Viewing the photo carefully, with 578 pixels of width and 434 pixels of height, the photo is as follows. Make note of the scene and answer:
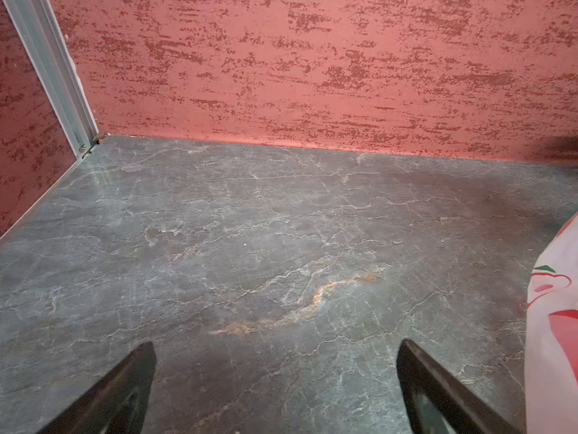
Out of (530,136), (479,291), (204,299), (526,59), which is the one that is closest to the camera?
(204,299)

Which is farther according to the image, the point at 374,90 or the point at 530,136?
the point at 530,136

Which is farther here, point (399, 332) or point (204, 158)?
point (204, 158)

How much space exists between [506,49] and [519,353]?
0.410 metres

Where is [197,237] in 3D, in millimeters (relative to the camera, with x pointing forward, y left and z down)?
(261, 101, 21)

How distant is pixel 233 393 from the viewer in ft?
0.555

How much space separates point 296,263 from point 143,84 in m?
0.360

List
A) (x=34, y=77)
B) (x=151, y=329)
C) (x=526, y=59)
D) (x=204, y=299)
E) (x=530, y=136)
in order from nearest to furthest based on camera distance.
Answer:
1. (x=151, y=329)
2. (x=204, y=299)
3. (x=34, y=77)
4. (x=526, y=59)
5. (x=530, y=136)

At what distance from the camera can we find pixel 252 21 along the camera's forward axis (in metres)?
0.336

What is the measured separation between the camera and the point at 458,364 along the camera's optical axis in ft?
0.677

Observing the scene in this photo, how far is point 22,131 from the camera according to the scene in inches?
11.87

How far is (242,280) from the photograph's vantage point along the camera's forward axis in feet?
0.764

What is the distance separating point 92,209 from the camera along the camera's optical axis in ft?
0.885

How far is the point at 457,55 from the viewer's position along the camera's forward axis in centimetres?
38.9

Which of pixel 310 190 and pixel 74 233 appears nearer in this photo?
pixel 74 233

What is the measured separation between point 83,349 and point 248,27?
1.290ft

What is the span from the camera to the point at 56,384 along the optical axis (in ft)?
0.515

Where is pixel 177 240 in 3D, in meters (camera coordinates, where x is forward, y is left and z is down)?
(0.255, 0.121, 0.023)

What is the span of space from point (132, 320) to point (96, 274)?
6.2cm

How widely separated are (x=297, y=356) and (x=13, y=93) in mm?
445

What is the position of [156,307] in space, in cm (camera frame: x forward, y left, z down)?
(20.2, 11.4, 7.2)

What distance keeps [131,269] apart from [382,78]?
432 millimetres

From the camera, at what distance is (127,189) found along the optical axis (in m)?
0.301
